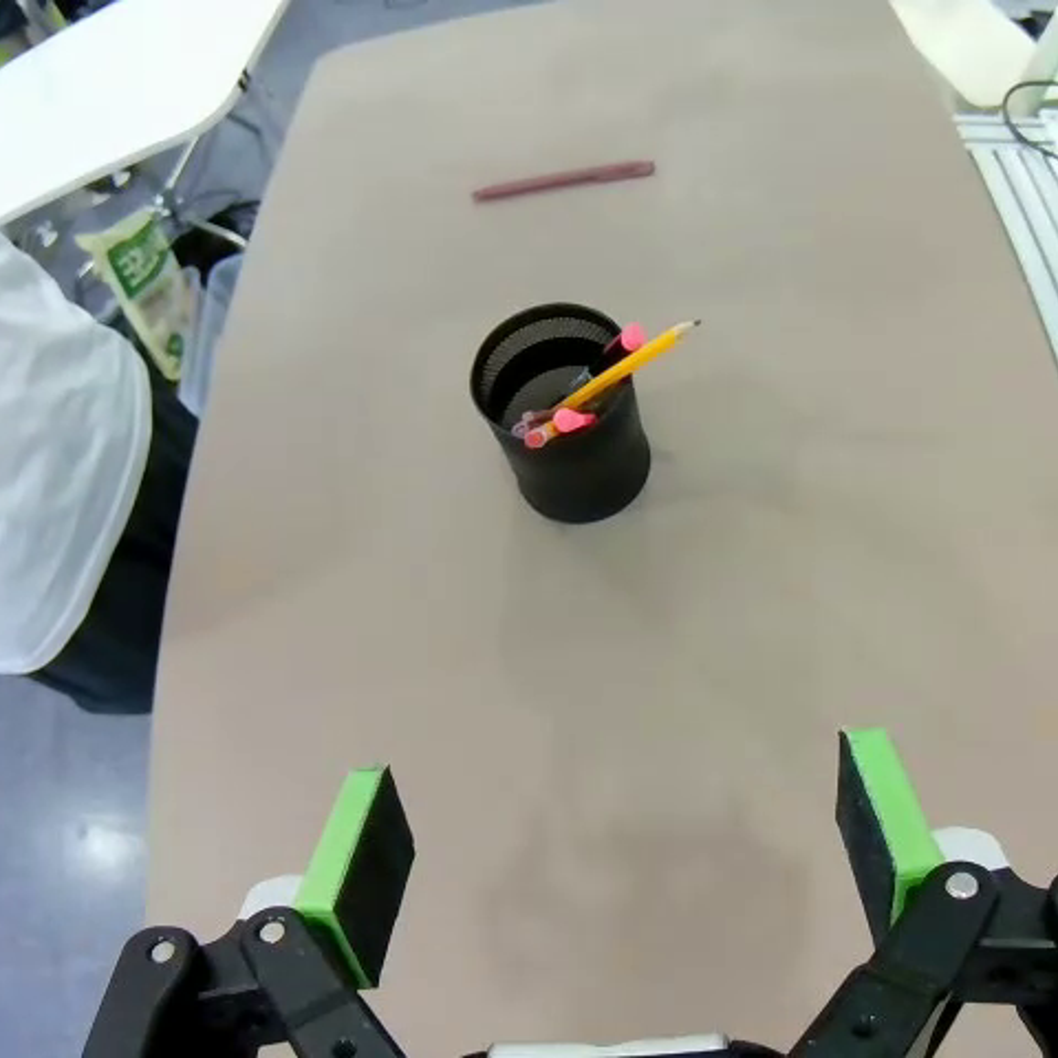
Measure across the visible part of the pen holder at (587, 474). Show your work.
True span: about 12.2 cm
Opposite edges: (532, 310), (586, 521)
Span in the image = sqrt((586 - 532)^2 + (521 - 310)^2) = 218 px
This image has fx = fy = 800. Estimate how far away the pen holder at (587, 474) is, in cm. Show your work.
Distance = focal length * true span / span in the image = 800 * 12.2 / 218 = 44.8 cm
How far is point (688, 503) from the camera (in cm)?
46.0
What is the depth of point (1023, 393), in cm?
45.7
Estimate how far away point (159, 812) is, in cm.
43.2
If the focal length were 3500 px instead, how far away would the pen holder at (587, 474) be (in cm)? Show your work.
Distance = focal length * true span / span in the image = 3500 * 12.2 / 218 = 195.9 cm
